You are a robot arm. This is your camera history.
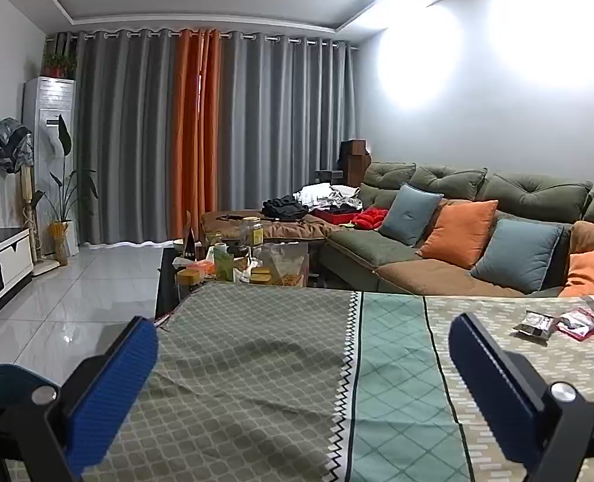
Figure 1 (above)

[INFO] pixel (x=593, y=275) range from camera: 1.02 metres.
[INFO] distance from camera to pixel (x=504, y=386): 0.07 metres.
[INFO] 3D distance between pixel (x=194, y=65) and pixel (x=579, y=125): 3.46 metres.
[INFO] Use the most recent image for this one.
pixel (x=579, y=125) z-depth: 1.41 metres.
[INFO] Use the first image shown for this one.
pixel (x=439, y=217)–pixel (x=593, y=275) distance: 1.10 metres.
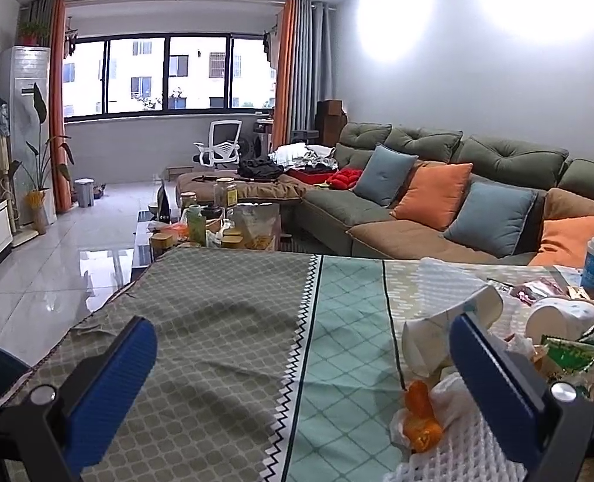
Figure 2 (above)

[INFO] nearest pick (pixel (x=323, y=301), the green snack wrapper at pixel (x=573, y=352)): The green snack wrapper at pixel (x=573, y=352).
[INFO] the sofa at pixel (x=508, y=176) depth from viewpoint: 1.58 metres.
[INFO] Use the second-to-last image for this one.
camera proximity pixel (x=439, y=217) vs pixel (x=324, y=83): Pixel (x=439, y=217).
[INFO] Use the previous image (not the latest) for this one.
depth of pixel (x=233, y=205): 3.77 metres.
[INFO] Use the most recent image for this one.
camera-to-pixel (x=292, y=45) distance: 3.56 metres.
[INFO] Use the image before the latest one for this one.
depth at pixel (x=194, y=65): 3.34 metres.
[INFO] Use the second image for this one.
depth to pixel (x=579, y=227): 1.11 metres.
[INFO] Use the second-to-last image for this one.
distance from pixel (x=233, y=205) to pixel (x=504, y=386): 3.79 metres.
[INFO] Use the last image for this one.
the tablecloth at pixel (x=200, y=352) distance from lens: 0.30 metres.
